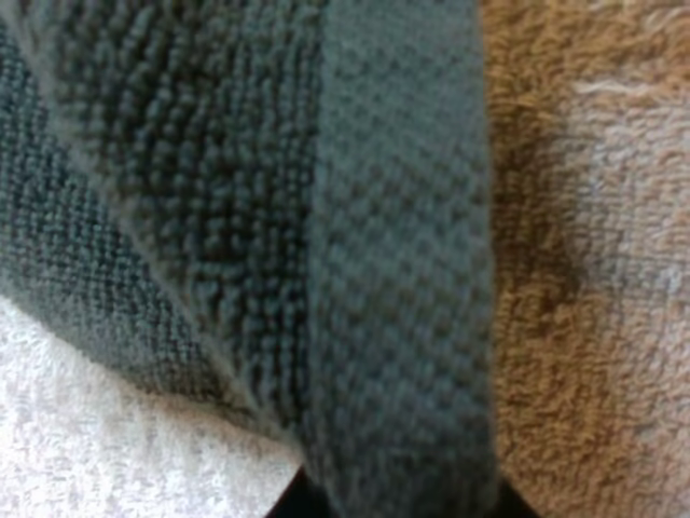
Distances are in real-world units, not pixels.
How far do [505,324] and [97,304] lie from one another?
0.282 feet

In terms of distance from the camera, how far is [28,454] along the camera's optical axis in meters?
0.162

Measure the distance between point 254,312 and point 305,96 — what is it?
0.040m

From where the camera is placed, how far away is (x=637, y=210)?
0.129 metres

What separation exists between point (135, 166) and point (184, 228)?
0.044ft

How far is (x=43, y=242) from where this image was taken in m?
0.139

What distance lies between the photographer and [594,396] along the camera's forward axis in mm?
131

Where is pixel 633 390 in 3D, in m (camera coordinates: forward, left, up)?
(0.132, -0.056, -0.024)

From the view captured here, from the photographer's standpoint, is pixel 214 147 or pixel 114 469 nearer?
pixel 214 147

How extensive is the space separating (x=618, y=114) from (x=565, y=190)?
0.054ft

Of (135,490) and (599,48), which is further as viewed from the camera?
(135,490)

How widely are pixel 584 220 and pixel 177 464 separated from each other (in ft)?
0.357

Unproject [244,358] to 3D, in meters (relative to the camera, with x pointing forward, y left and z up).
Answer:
(0.116, 0.019, -0.016)

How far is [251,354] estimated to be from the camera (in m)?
0.115

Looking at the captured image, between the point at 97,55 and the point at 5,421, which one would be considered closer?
the point at 97,55

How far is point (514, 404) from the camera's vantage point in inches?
5.26

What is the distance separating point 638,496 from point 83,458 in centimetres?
12.8

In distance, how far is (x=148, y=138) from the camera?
0.114 metres

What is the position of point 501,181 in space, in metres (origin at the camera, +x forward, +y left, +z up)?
(0.129, -0.029, 0.017)

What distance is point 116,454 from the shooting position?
161 mm

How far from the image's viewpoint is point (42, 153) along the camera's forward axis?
134mm
